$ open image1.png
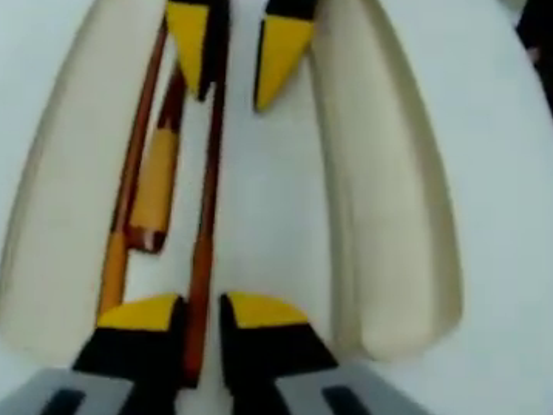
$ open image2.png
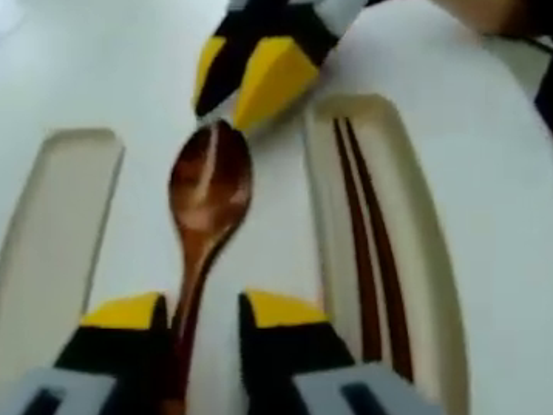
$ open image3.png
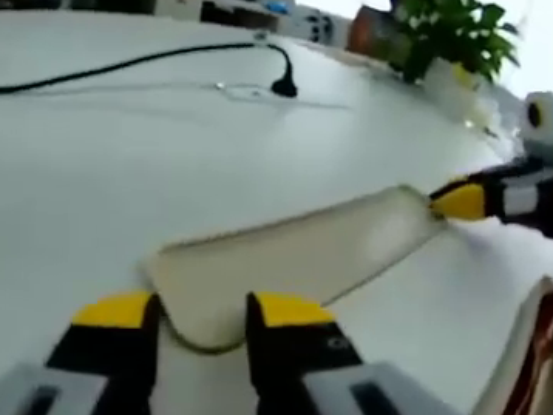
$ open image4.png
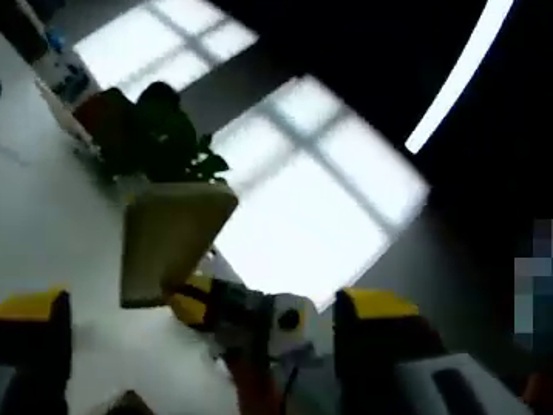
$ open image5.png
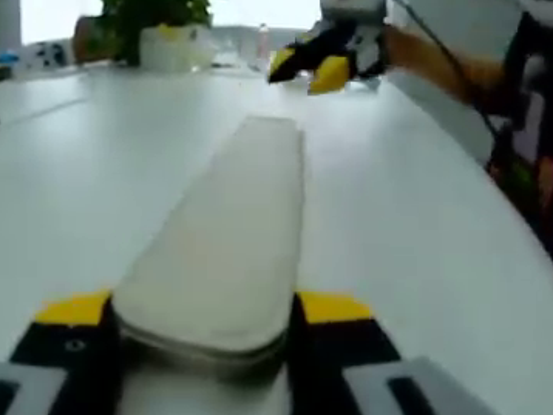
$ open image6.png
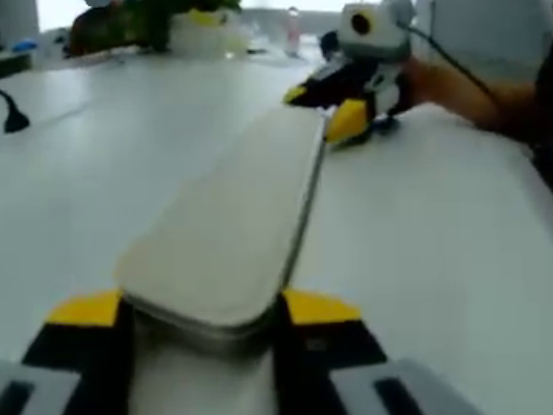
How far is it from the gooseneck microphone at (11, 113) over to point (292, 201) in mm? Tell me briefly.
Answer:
Roughly 356 mm in a straight line.
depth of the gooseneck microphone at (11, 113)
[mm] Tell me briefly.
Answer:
Its depth is about 277 mm.
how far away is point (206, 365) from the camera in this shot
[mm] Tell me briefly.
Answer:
That's 110 mm.
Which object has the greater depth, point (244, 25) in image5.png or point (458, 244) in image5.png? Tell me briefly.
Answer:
Probably point (244, 25) in image5.png.
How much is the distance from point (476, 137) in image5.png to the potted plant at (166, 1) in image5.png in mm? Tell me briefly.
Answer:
Just about 2279 mm.
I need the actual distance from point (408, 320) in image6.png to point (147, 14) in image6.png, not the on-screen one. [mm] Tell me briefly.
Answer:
Around 996 mm.
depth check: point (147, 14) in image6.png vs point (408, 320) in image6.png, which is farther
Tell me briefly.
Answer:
Point (147, 14) in image6.png, it's more distant.
